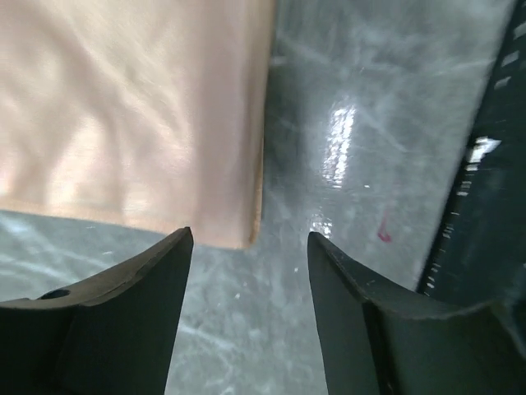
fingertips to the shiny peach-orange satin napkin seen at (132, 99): 96 millimeters
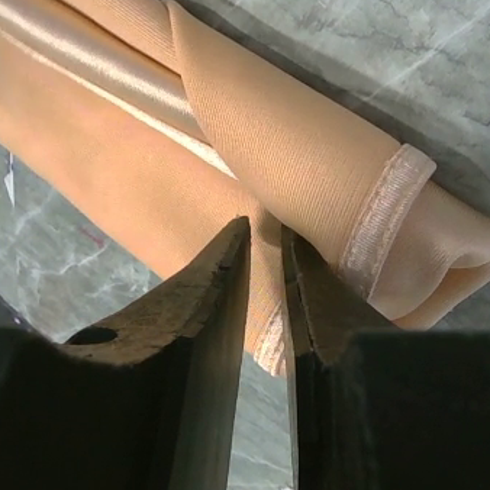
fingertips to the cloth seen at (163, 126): 38 millimeters
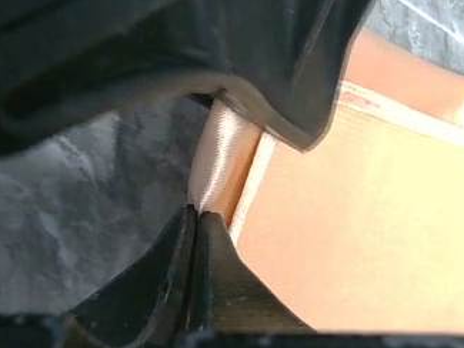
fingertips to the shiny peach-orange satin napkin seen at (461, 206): 129 millimeters
